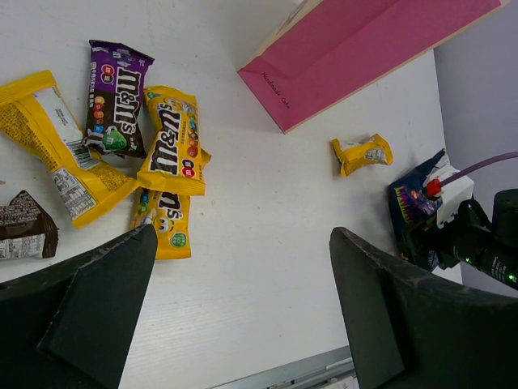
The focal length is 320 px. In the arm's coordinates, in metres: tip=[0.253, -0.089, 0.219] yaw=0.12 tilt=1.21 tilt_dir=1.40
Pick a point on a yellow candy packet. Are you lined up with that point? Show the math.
Yellow candy packet: pixel (36, 119)
Spot straight below the gripper: (122, 251)
Gap right in the picture ≈ -0.085 m
Gap up in the picture ≈ 0.104 m
Picture right, in the arm's axes = (cos(yaw), sin(yaw)) = (cos(0.12), sin(0.12)) = (0.993, 0.120)
Picture up, in the arm's axes = (-sin(yaw), cos(yaw)) = (-0.120, 0.993)
Move = gap right × picture right + gap up × picture up = -0.085 × (0.993, 0.120) + 0.104 × (-0.120, 0.993) = (-0.097, 0.093) m
New position = tip + move = (0.253, -0.089) + (-0.097, 0.093) = (0.156, 0.004) m
Length of the move = √((-0.097)² + 0.093²) = 0.134 m
Lined up (within 0.02 m)? 0.134 ≥ 0.02, so no
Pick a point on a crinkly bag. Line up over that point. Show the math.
Crinkly bag: pixel (117, 66)
Spot straight below the gripper: (122, 251)
Gap right in the picture ≈ -0.028 m
Gap up in the picture ≈ 0.179 m
Picture right, in the arm's axes = (cos(yaw), sin(yaw)) = (cos(0.12), sin(0.12)) = (0.993, 0.120)
Picture up, in the arm's axes = (-sin(yaw), cos(yaw)) = (-0.120, 0.993)
Move = gap right × picture right + gap up × picture up = -0.028 × (0.993, 0.120) + 0.179 × (-0.120, 0.993) = (-0.049, 0.174) m
New position = tip + move = (0.253, -0.089) + (-0.049, 0.174) = (0.204, 0.085) m
Length of the move = √((-0.049)² + 0.174²) = 0.181 m
Lined up to begin with (within 0.02 m)? 0.181 ≥ 0.02, so no
